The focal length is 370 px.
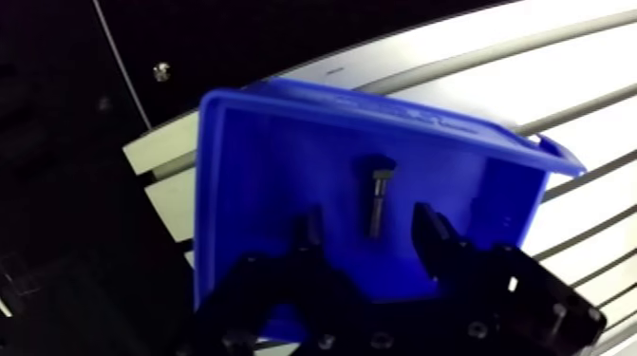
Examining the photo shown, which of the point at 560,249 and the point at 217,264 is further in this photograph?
the point at 560,249

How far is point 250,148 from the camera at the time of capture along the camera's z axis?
16.4 centimetres

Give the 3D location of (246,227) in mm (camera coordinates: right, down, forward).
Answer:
(-37, 26, 185)

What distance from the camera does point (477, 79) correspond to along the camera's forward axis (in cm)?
18.1

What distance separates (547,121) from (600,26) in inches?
3.11

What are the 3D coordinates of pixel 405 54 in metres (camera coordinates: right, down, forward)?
(0.045, -0.064, 0.178)

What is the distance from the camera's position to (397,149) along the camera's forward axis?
0.194 metres

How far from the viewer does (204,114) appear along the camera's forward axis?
11.2 cm

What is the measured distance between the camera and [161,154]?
198 mm

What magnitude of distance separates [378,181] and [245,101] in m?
0.099

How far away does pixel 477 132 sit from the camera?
0.150 m

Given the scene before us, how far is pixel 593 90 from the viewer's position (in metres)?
0.180

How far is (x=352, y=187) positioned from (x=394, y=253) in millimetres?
52

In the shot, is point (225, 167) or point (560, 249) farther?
point (560, 249)

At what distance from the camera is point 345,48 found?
181 millimetres

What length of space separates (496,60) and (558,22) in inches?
2.05

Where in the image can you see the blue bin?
(247,190)

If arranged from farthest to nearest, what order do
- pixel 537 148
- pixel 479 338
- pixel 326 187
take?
pixel 326 187, pixel 537 148, pixel 479 338
